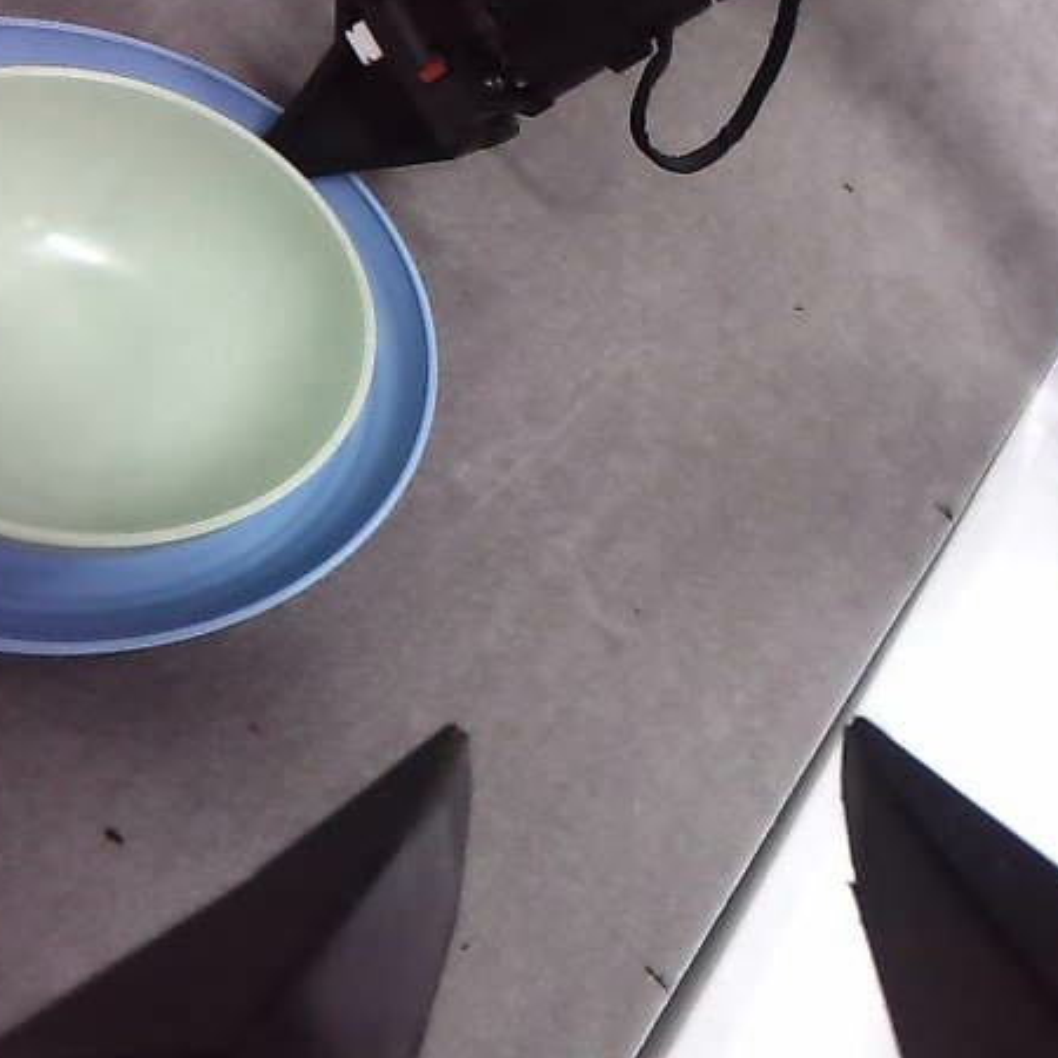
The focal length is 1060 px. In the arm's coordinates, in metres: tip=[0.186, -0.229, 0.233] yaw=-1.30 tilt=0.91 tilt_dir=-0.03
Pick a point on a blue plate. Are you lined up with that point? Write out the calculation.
Blue plate: at (372, 461)
Going straight down, the gripper lands at: (393, 945)
Error right in the image ≈ -0.028 m
Error up in the image ≈ 0.125 m
Image right, in the arm's axes = (cos(yaw), sin(yaw)) = (cos(-1.30), sin(-1.30)) = (0.267, -0.964)
Image up, in the arm's axes = (-sin(yaw), cos(yaw)) = (0.964, 0.267)
Move = error right * image right + error up * image up = -0.028 * (0.267, -0.964) + 0.125 * (0.964, 0.267) = (0.113, 0.060) m
Target = tip + move = (0.186, -0.229) + (0.113, 0.060) = (0.299, -0.169) m
Distance to move = sqrt(0.113^2 + 0.060^2) = 0.128 m
Lined up (within 0.02 m)? 0.128 >= 0.02, so no
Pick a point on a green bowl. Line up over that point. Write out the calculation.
Green bowl: at (102, 299)
Going straight down, the gripper lands at: (393, 945)
Error right in the image ≈ -0.107 m
Error up in the image ≈ 0.164 m
Image right, in the arm's axes = (cos(yaw), sin(yaw)) = (cos(-1.30), sin(-1.30)) = (0.267, -0.964)
Image up, in the arm's axes = (-sin(yaw), cos(yaw)) = (0.964, 0.267)
Move = error right * image right + error up * image up = -0.107 * (0.267, -0.964) + 0.164 * (0.964, 0.267) = (0.130, 0.147) m
Target = tip + move = (0.186, -0.229) + (0.130, 0.147) = (0.316, -0.082) m
Distance to move = sqrt(0.130^2 + 0.147^2) = 0.196 m
Lined up before moving (within 0.02 m)? 0.196 >= 0.02, so no
